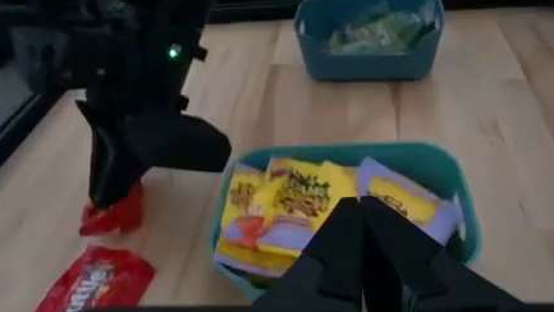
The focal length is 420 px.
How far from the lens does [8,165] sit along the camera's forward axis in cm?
43.1

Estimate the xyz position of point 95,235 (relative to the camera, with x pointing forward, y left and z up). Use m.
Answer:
(0.344, 0.143, -0.063)

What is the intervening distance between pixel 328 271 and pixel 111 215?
0.298 metres

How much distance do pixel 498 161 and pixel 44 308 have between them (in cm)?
35.7

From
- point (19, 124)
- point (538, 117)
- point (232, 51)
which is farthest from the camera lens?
point (232, 51)

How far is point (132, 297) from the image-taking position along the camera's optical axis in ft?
0.970

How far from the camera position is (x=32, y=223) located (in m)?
0.368

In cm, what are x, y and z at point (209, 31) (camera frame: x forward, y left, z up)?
(58.2, 9.3, 17.4)

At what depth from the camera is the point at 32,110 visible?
0.476m

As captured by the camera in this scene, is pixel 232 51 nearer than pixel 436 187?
No

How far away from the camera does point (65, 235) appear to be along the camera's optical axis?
35.1cm

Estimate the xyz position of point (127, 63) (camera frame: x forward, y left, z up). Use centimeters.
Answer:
(28.3, 9.8, 6.2)

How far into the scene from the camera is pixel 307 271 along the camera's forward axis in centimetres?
6.7

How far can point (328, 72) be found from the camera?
0.437 meters

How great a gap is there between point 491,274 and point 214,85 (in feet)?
1.122

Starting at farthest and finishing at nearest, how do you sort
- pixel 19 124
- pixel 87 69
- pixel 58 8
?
1. pixel 19 124
2. pixel 87 69
3. pixel 58 8

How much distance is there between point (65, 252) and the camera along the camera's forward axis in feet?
1.111

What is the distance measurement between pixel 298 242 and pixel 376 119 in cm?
19.4

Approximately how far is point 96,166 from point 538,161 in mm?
354

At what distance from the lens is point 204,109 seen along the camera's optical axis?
17.65 inches

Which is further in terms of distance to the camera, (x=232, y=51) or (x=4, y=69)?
(x=4, y=69)

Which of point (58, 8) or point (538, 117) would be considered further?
point (538, 117)

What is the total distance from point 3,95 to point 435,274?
8.519 feet
